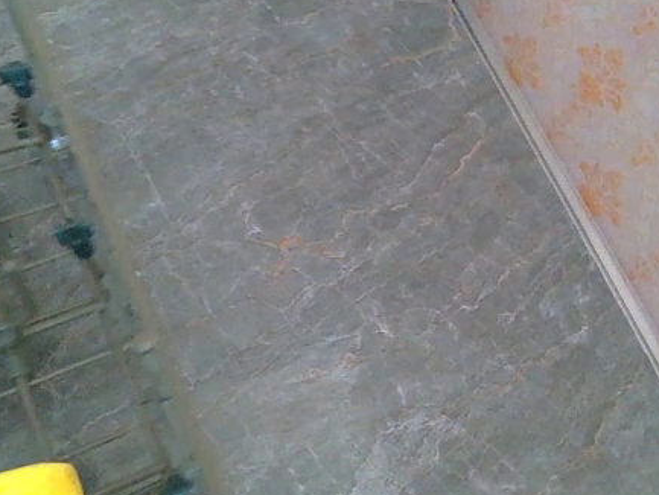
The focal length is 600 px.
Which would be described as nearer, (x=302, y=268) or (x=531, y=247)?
(x=302, y=268)

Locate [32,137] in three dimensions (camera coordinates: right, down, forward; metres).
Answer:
(-0.183, -0.067, 0.385)

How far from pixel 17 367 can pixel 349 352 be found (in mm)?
179

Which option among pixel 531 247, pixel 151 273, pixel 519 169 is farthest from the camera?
pixel 519 169

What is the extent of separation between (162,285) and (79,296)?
0.146 feet

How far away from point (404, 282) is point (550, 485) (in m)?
0.151

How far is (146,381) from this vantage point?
33.2 cm

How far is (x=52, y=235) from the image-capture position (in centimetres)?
36.0

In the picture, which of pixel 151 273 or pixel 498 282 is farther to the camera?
pixel 498 282

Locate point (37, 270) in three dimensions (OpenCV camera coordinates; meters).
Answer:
(-0.165, 0.013, 0.350)

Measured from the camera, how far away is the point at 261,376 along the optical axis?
13.49 inches

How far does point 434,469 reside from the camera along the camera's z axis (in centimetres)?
33.5

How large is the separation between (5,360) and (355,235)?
0.210 meters

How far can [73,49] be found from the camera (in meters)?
0.417

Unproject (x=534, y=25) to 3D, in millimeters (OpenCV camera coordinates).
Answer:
(174, -189, 496)

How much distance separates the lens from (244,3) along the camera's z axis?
18.09 inches

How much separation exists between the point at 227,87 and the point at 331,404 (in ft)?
0.750

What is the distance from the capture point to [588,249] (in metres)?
0.419

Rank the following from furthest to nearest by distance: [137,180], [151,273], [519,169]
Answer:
[519,169] → [137,180] → [151,273]

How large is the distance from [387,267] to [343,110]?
12.4 centimetres

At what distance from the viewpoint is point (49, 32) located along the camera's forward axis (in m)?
0.419

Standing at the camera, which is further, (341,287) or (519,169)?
(519,169)

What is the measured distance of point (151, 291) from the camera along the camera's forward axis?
1.162 feet
